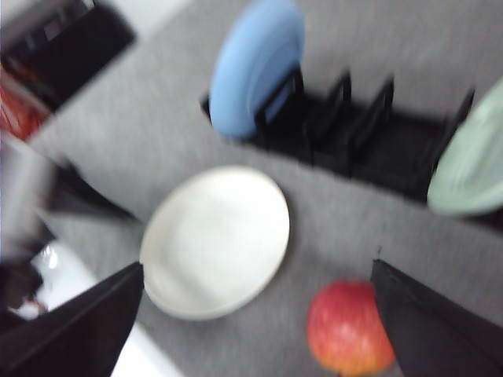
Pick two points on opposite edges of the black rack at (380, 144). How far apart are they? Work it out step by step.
Real span ≈ 22.5 cm
Edges: (276, 88), (446, 146)
Span in the image = sqrt((446 - 276)^2 + (146 - 88)^2) = 180 px
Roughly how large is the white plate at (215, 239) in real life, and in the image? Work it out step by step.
Real span ≈ 20.2 cm
Edges: (155, 303), (275, 183)
Span in the image = sqrt((275 - 155)^2 + (303 - 183)^2) = 170 px
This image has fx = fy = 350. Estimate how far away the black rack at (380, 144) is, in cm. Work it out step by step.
Distance from the camera = focal length * real span / span in the image = 350 * 22.5 / 180 = 43.8 cm
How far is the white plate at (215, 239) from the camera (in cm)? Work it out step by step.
Distance from the camera = focal length * real span / span in the image = 350 * 20.2 / 170 = 41.6 cm
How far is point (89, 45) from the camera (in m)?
1.580
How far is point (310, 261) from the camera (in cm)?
40.1
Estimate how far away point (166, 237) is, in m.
0.476
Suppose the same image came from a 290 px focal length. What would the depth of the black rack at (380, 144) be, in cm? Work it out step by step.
Distance from the camera = focal length * real span / span in the image = 290 * 22.5 / 180 = 36.2 cm
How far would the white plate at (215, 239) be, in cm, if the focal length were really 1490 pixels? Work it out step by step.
Distance from the camera = focal length * real span / span in the image = 1490 * 20.2 / 170 = 177.0 cm
